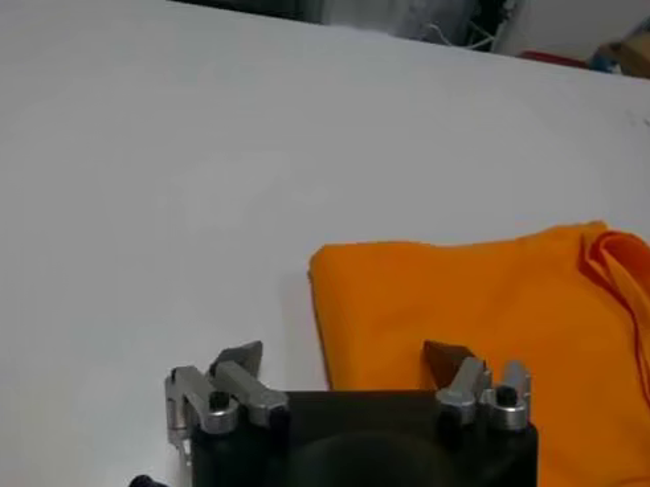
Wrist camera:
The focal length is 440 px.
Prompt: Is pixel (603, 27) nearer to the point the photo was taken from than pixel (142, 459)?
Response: No.

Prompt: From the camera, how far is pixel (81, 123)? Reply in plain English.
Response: From where the picture was taken, pixel (81, 123) is about 33.1 centimetres away.

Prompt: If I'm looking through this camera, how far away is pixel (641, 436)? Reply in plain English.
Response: Measured from the camera, pixel (641, 436) is 24.0 centimetres away.

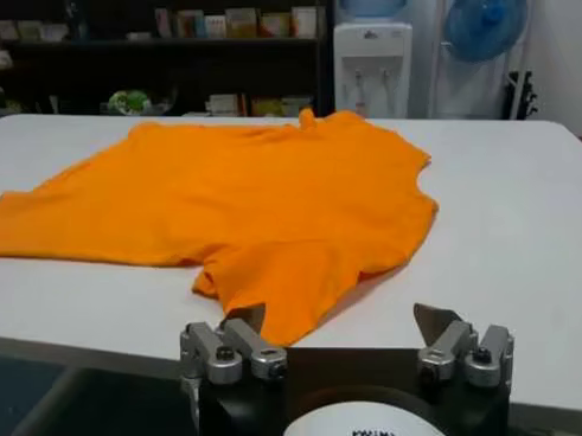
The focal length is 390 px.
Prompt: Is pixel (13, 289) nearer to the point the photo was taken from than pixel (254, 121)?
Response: Yes.

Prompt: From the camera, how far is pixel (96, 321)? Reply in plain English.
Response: From where the picture was taken, pixel (96, 321) is about 34.0 centimetres away.

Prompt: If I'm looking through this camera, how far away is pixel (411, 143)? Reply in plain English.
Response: Measured from the camera, pixel (411, 143) is 64.6 centimetres away.

